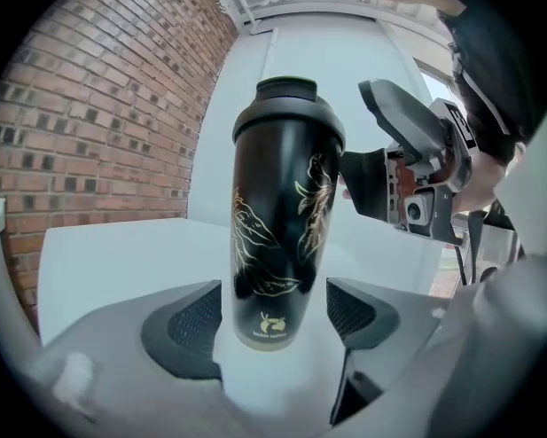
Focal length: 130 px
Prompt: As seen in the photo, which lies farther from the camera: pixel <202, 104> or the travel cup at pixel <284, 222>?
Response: Pixel <202, 104>

